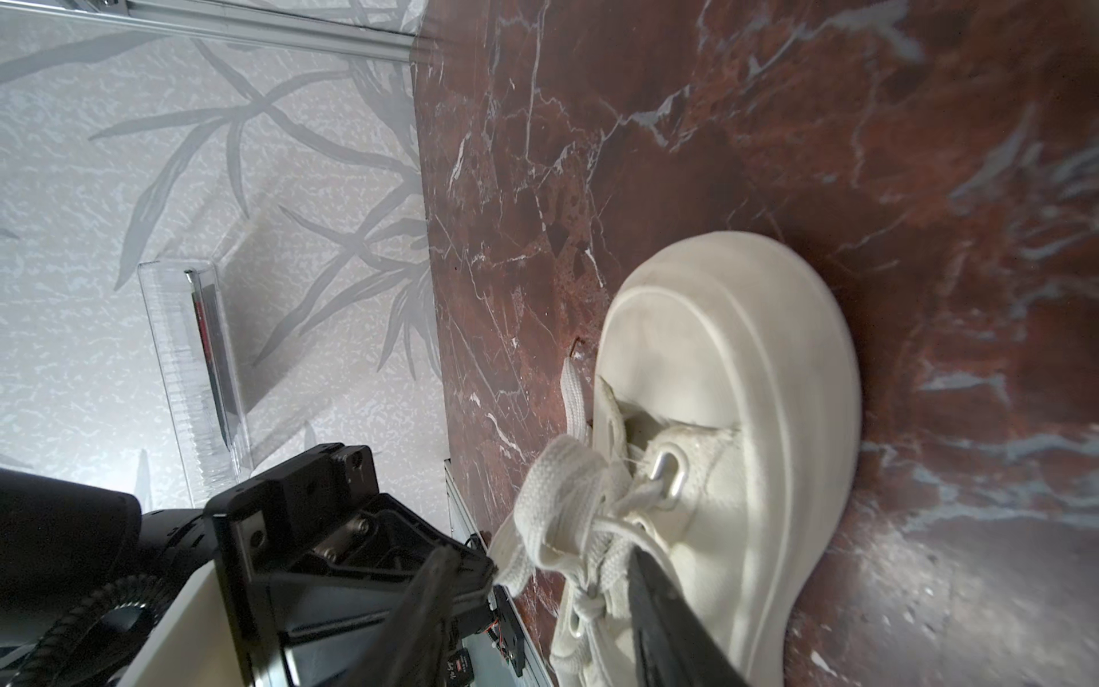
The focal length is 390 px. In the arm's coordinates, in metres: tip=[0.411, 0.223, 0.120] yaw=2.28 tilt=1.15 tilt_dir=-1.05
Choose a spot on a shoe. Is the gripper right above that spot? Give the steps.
Shoe: pixel (711, 476)
Spot straight below the gripper: (710, 494)
Offset right in the picture: about -0.001 m
Offset up in the picture: about 0.006 m
Picture right, in the arm's axes = (cos(yaw), sin(yaw)) = (cos(2.28), sin(2.28)) = (-0.651, 0.759)
Picture up, in the arm's axes = (-sin(yaw), cos(yaw)) = (-0.759, -0.651)
Move = offset right * picture right + offset up * picture up = -0.001 * (-0.651, 0.759) + 0.006 * (-0.759, -0.651) = (-0.004, -0.005) m
Goal = tip + move = (0.411, 0.223) + (-0.004, -0.005) = (0.407, 0.218) m
Distance to move = sqrt((-0.004)^2 + (-0.005)^2) = 0.006 m
Lined up (within 0.02 m)? 0.006 < 0.02, so yes
